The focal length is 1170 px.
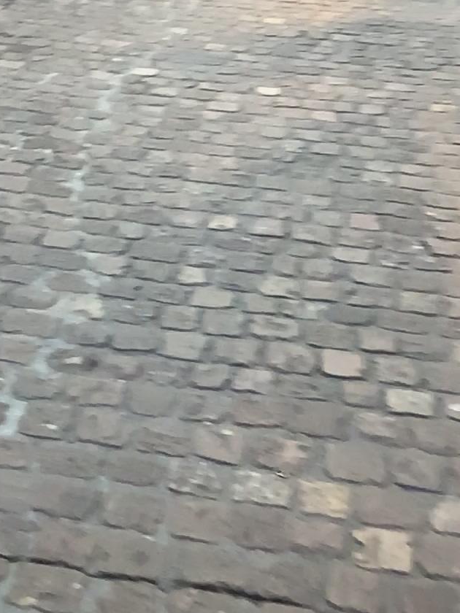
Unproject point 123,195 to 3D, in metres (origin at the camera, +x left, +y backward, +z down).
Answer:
(0.28, -3.05, -0.29)

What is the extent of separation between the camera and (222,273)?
2.69 m

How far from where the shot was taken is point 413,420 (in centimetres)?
220

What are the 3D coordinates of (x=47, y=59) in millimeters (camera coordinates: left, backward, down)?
(661, -4124, -890)

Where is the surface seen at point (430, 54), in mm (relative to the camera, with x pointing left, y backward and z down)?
(-786, -4526, -984)

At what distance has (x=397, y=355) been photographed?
2411mm

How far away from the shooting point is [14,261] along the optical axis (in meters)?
2.65

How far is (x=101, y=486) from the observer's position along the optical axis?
6.36ft

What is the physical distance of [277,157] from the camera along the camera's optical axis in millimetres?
3395

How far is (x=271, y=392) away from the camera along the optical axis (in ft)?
7.37

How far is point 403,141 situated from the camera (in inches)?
141

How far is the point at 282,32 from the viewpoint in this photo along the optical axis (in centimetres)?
468
